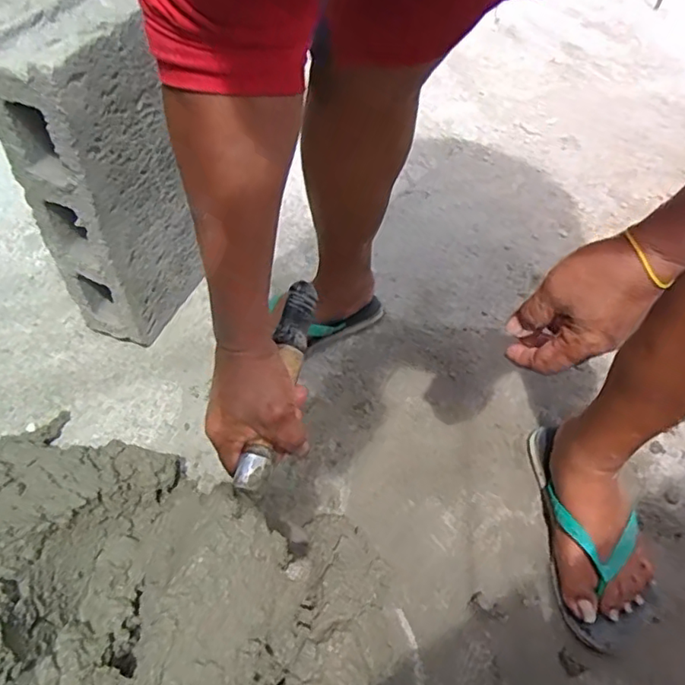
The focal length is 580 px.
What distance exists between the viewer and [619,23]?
1.629 m

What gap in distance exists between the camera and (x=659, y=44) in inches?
62.01

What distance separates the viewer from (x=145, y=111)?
2.077ft

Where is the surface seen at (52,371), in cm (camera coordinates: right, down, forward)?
(-39.4, 4.1, 78.1)

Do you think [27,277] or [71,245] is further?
[27,277]

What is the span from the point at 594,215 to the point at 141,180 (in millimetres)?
808

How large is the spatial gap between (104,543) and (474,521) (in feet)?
1.375

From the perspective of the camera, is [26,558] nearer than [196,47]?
No

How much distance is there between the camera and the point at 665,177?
1.186 meters

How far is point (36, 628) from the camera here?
1.677ft

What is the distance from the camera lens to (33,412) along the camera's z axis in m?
0.739

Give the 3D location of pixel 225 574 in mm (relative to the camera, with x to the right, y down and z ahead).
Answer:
(-83, 165, 405)

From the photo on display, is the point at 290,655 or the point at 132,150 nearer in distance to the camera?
the point at 290,655

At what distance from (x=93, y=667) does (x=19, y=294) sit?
0.569m

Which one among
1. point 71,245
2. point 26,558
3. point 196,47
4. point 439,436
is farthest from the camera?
point 439,436

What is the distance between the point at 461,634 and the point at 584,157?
969 millimetres

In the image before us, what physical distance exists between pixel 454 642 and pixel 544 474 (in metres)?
0.237

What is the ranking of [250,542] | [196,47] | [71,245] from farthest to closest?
1. [71,245]
2. [250,542]
3. [196,47]

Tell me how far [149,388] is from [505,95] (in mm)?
1023

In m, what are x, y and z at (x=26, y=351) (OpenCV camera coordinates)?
(-0.439, 0.014, 0.798)

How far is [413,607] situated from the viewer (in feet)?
2.056

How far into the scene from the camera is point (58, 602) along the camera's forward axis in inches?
21.42

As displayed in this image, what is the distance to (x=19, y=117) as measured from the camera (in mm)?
553
